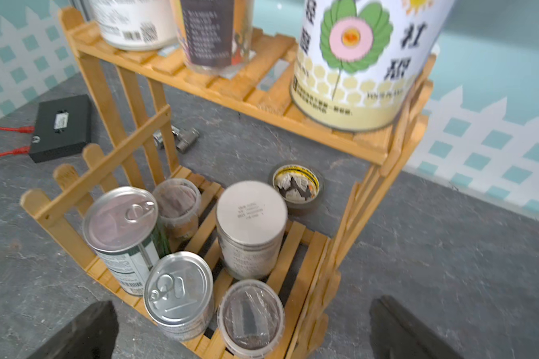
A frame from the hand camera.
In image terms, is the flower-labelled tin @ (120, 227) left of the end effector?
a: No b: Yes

b

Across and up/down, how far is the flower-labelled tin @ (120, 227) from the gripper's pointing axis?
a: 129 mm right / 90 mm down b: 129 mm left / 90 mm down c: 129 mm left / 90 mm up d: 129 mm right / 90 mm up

b

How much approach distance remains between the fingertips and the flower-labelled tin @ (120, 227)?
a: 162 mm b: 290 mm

a

